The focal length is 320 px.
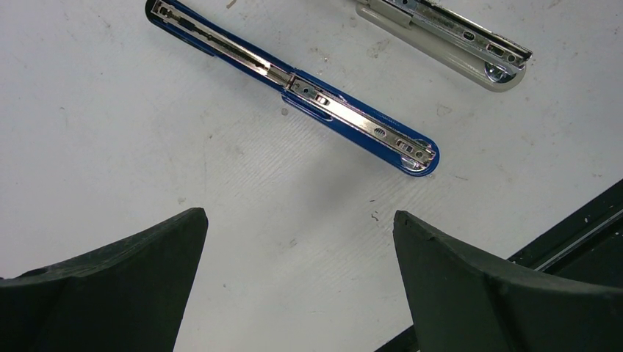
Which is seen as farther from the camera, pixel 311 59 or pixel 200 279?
pixel 200 279

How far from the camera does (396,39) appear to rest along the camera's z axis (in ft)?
0.918

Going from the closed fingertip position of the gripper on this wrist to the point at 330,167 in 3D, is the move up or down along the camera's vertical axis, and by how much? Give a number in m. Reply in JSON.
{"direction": "up", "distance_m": 0.029}

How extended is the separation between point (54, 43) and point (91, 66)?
0.143ft

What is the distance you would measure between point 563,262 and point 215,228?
1.091ft

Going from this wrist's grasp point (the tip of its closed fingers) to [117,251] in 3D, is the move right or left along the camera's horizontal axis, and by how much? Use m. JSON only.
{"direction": "left", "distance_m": 0.051}

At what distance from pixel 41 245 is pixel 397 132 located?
1.284 feet

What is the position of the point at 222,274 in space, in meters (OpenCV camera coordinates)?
(-0.090, 0.098, 0.327)

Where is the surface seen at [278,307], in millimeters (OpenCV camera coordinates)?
(-32, 131, 325)

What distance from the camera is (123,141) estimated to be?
0.318 metres

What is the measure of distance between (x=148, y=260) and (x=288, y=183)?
0.213 m

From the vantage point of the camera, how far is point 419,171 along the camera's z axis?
0.283 metres

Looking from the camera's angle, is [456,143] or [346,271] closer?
[456,143]

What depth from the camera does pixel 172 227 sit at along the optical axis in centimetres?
11.4

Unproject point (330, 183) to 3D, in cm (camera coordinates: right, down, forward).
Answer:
(2.0, 0.4, 30.2)

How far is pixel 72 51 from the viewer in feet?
1.022

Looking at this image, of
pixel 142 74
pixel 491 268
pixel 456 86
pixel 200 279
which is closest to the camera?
pixel 491 268

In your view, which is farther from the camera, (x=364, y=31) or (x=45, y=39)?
(x=45, y=39)

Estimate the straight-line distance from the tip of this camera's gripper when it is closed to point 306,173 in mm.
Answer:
156

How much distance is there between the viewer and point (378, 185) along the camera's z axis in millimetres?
298

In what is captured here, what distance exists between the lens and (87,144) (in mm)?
323

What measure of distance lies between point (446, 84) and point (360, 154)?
9.7cm

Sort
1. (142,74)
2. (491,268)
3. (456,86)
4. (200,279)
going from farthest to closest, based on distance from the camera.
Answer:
1. (200,279)
2. (142,74)
3. (456,86)
4. (491,268)

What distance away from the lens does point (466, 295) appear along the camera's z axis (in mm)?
79

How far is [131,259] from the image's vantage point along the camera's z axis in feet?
0.289

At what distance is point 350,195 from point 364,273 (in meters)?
0.079

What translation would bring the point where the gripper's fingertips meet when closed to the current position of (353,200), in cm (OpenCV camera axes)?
(4.6, 0.3, 15.3)
